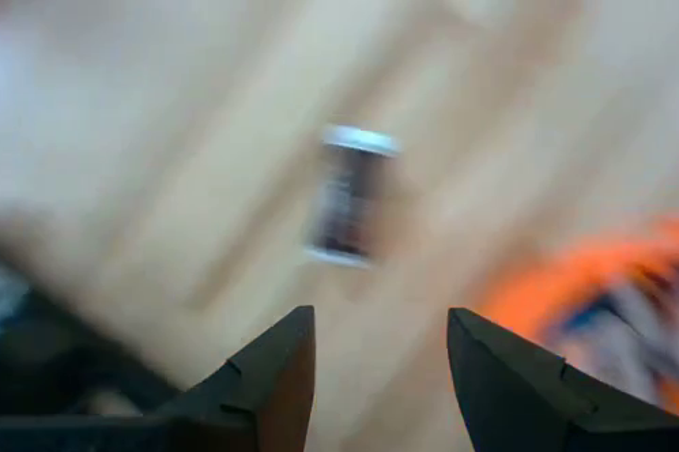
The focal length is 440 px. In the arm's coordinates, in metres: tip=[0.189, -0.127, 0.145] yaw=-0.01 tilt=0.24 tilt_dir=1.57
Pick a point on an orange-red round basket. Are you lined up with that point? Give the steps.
Orange-red round basket: pixel (666, 320)
Spot straight below the gripper: (361, 251)
Gap right in the picture ≈ 0.142 m
Gap up in the picture ≈ -0.027 m
Picture right, in the arm's axes = (cos(yaw), sin(yaw)) = (cos(-0.01), sin(-0.01)) = (1.000, -0.010)
Picture up, in the arm's axes = (-sin(yaw), cos(yaw)) = (0.010, 1.000)
Move = gap right × picture right + gap up × picture up = 0.142 × (1.000, -0.010) + (-0.027) × (0.010, 1.000) = (0.142, -0.028) m
Target = tip + move = (0.189, -0.127) + (0.142, -0.028) = (0.331, -0.155) m
Length of the move = √(0.142² + (-0.028)²) = 0.145 m
Lined up (within 0.02 m)? 0.145 ≥ 0.02, so no
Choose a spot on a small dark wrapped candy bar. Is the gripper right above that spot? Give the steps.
Small dark wrapped candy bar: pixel (349, 195)
Spot straight below the gripper: (361, 251)
Gap right in the picture ≈ -0.007 m
Gap up in the picture ≈ 0.034 m
Picture right, in the arm's axes = (cos(yaw), sin(yaw)) = (cos(-0.01), sin(-0.01)) = (1.000, -0.010)
Picture up, in the arm's axes = (-sin(yaw), cos(yaw)) = (0.010, 1.000)
Move = gap right × picture right + gap up × picture up = -0.007 × (1.000, -0.010) + 0.034 × (0.010, 1.000) = (-0.007, 0.034) m
Target = tip + move = (0.189, -0.127) + (-0.007, 0.034) = (0.182, -0.093) m
Length of the move = √((-0.007)² + 0.034²) = 0.035 m
Lined up (within 0.02 m)? 0.035 ≥ 0.02, so no
